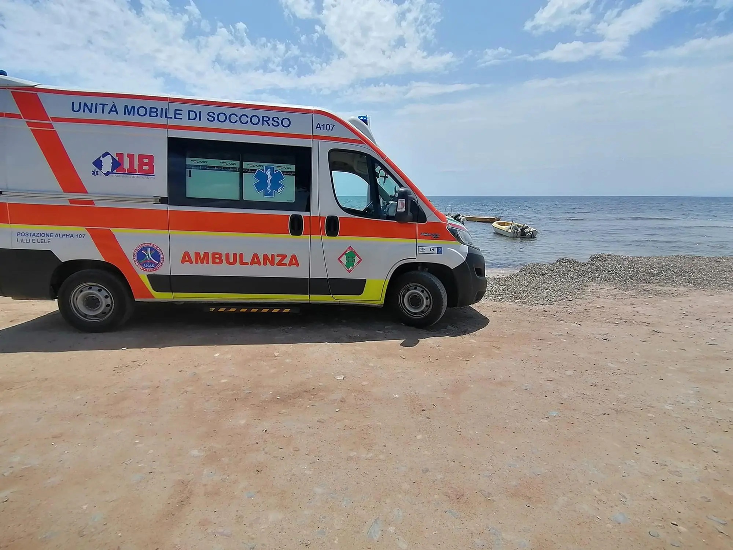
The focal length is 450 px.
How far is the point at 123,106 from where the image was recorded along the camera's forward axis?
5309 mm

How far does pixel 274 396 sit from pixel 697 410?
369 centimetres

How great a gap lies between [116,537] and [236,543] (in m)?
0.63

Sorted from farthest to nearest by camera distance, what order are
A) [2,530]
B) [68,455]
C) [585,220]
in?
[585,220]
[68,455]
[2,530]

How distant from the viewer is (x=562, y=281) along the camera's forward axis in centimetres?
1012

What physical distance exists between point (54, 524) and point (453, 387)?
124 inches

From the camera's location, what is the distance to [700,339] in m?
5.84

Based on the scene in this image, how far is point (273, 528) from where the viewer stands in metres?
2.43

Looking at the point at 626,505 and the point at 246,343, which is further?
the point at 246,343

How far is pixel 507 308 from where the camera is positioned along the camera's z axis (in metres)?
7.62

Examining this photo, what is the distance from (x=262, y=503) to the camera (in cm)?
262

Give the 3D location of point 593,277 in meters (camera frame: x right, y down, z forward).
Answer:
(5.32, 0.06, 10.50)

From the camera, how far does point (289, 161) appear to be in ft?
18.6

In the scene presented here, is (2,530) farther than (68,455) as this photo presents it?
No

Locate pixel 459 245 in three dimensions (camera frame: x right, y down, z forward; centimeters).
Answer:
(126, -40, 614)

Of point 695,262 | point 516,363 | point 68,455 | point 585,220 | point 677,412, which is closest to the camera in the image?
point 68,455

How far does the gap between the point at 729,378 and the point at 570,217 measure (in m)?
46.8

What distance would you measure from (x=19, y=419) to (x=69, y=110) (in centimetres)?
358

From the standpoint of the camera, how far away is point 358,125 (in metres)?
6.01

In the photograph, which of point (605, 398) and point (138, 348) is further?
point (138, 348)

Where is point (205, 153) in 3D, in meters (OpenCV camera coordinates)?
(-1.98, -1.48, 5.49)

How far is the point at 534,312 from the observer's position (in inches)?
290

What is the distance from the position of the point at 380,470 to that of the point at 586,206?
8411 centimetres
